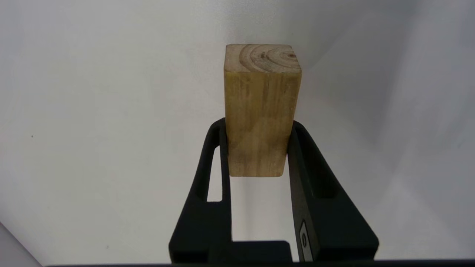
Looking through the camera, the arched building blocks is about 10 centimetres away.
Measured across, one of the arched building blocks comes to 3 centimetres.
The longest measurement of one of the arched building blocks is around 6 centimetres.
